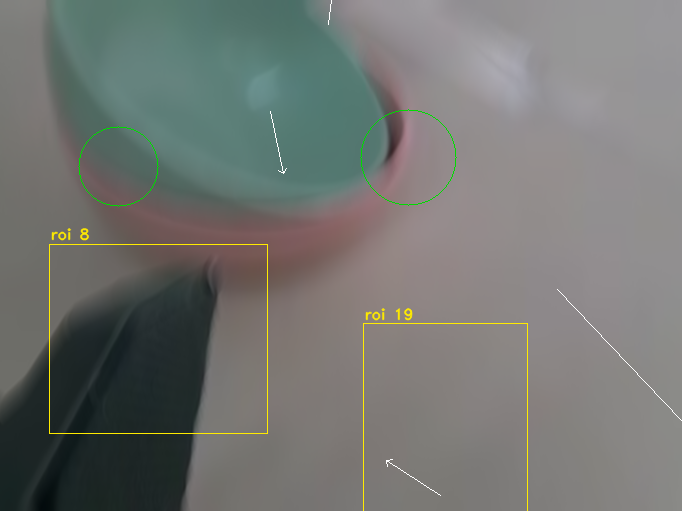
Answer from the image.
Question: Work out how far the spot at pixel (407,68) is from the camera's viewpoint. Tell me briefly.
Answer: The depth is 16.2 in.

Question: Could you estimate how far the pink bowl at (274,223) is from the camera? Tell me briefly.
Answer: 9.4 in.

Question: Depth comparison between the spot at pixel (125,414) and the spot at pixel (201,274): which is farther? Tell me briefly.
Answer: The farther one is the spot at pixel (201,274).

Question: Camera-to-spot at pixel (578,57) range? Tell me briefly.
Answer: The spot at pixel (578,57) sits about 18.0 in away.

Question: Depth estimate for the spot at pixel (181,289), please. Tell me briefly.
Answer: Looks like 3.6 in.

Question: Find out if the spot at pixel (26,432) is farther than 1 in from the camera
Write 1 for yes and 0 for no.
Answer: 1

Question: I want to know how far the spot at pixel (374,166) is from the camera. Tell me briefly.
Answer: 10.9 in, roughly.

